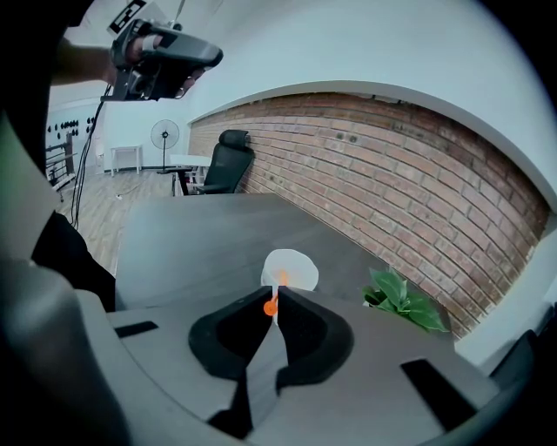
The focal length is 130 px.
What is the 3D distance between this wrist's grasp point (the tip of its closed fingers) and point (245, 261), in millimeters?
231

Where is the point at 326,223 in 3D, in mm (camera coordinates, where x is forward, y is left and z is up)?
(671, -258, 2)

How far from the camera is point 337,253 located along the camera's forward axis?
0.463 meters

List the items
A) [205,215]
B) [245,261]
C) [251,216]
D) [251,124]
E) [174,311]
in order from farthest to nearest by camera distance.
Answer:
[251,124] → [251,216] → [205,215] → [245,261] → [174,311]

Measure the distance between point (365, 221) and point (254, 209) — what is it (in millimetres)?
506

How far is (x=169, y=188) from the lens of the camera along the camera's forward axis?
80.76 inches

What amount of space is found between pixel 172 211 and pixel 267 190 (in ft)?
2.158

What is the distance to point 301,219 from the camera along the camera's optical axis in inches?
24.81

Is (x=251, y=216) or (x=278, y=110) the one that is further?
(x=278, y=110)

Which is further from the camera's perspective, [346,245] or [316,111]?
[316,111]

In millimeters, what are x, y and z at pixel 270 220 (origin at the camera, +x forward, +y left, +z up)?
(542, 32, 12)

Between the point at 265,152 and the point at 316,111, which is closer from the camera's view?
the point at 316,111

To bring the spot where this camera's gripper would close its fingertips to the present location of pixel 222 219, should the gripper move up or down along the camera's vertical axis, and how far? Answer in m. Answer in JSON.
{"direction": "up", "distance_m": 0.067}

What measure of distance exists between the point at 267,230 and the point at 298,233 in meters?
0.125

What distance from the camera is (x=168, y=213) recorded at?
385 mm

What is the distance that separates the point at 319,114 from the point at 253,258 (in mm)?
774

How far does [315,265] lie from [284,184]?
0.597 m

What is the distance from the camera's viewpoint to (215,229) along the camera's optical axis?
396 mm

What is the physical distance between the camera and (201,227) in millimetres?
382

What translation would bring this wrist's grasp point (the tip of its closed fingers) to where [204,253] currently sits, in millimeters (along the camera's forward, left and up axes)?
(196, 179, -21)

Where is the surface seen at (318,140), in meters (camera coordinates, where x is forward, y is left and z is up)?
(0.616, -0.213, 0.442)

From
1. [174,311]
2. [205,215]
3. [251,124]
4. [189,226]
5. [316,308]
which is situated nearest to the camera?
[316,308]

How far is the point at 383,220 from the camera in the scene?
18.62 inches

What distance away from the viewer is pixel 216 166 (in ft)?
3.780

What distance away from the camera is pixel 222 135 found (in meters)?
1.042

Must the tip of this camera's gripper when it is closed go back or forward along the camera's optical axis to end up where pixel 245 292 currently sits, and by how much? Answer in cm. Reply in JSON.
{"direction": "forward", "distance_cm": 14.4}

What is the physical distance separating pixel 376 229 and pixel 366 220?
5.7cm
